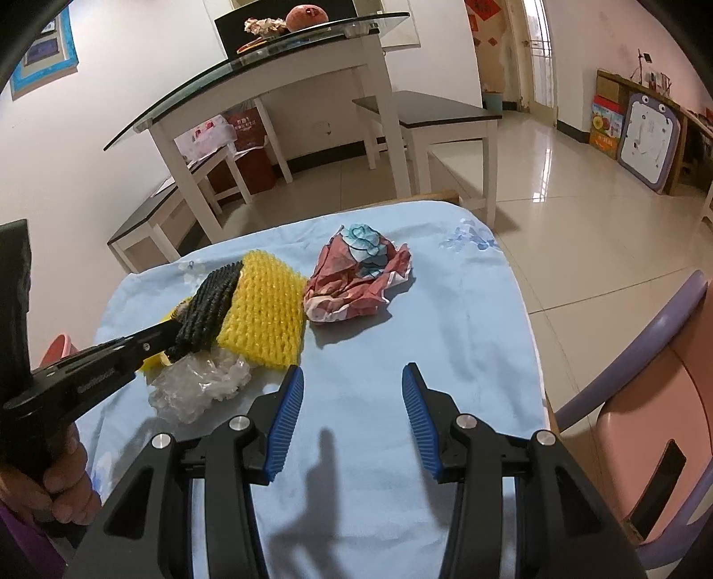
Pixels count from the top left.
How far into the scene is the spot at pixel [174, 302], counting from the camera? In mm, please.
270 millimeters.
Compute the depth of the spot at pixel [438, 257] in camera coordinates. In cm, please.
20.3 centimeters.
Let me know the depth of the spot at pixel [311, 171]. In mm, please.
1704 millimeters.
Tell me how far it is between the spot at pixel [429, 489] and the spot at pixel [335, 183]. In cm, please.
160.3 centimeters.
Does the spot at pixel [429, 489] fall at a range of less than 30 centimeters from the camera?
Yep.
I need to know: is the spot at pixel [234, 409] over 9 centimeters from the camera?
Yep.
